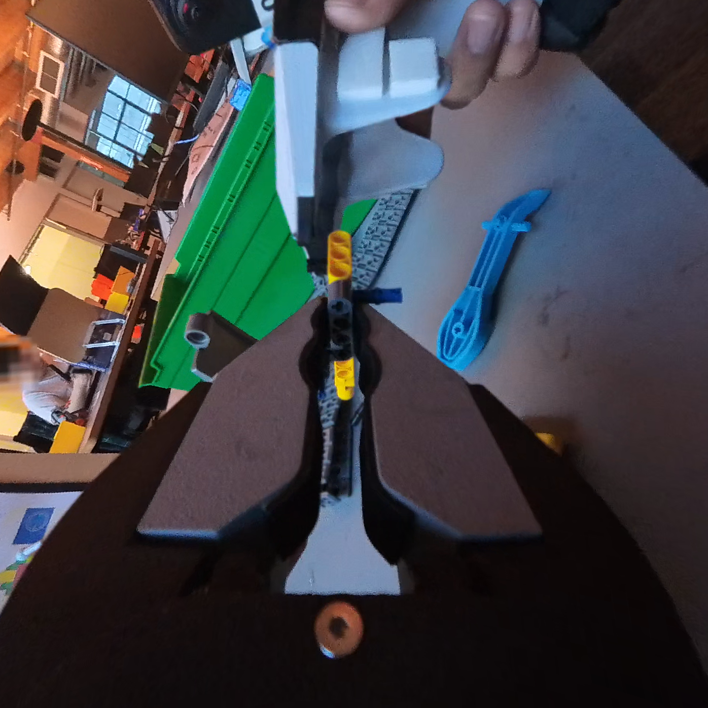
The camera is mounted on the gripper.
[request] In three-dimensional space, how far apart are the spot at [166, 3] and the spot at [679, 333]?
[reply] Roughly 25.9 cm in a straight line.
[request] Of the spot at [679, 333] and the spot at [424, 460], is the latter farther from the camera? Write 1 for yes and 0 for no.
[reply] 0
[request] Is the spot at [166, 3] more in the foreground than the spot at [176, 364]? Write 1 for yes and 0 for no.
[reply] 1
